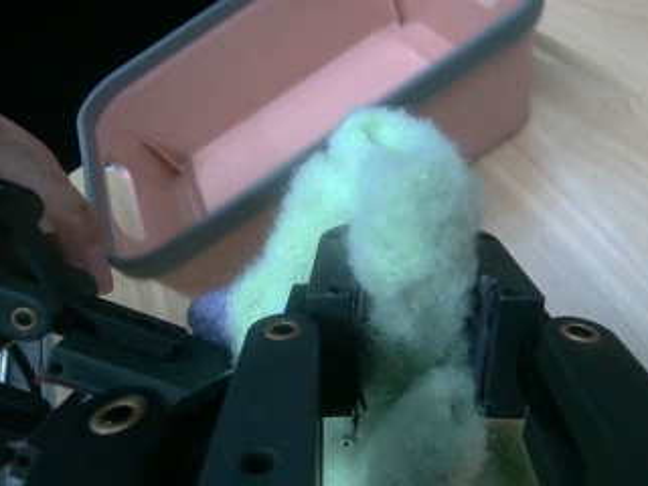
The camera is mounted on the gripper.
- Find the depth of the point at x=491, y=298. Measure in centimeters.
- Looks like 7.7 centimeters.
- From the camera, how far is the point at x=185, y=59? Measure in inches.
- The depth is 13.2 inches.
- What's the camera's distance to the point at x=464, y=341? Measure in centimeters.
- I'd estimate 8.3 centimeters.
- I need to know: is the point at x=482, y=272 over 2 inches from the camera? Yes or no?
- Yes.
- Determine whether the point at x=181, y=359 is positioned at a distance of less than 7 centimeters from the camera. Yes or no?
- No.
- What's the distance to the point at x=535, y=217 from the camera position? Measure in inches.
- Maybe 9.2 inches.
